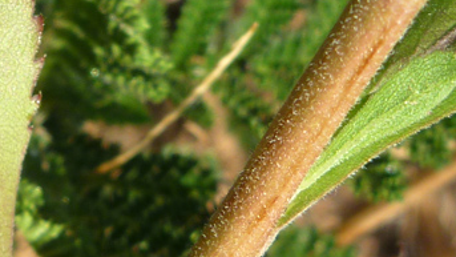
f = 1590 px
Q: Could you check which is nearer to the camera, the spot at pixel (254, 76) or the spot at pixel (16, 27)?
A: The spot at pixel (254, 76) and the spot at pixel (16, 27) differ in depth, and the closer of them is the spot at pixel (16, 27).
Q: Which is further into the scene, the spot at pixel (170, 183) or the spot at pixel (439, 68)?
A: From the camera's viewpoint, the farther of the spot at pixel (170, 183) and the spot at pixel (439, 68) is the spot at pixel (170, 183).
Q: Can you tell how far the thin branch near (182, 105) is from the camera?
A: From where the picture was taken, the thin branch near (182, 105) is about 162 millimeters away.
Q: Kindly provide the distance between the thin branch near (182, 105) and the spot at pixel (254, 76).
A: The distance of the thin branch near (182, 105) from the spot at pixel (254, 76) is about 8 millimeters.
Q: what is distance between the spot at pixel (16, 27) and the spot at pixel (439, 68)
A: The segment joining the spot at pixel (16, 27) and the spot at pixel (439, 68) has a length of 30 millimeters.
